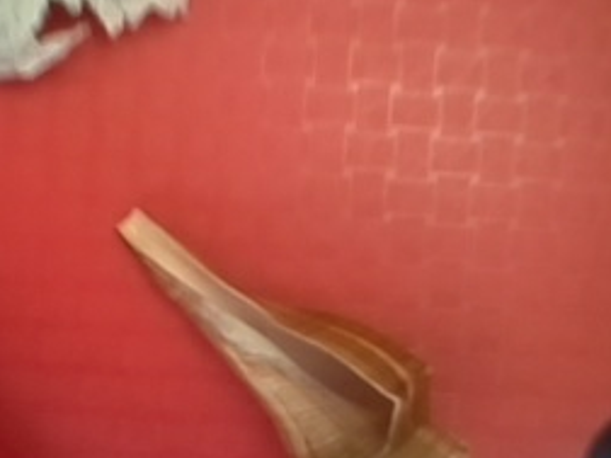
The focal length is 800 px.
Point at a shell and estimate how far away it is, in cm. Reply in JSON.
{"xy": [311, 398], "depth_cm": 13.8}
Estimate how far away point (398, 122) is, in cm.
16.0
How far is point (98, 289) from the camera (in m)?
0.158
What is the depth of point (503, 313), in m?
0.162
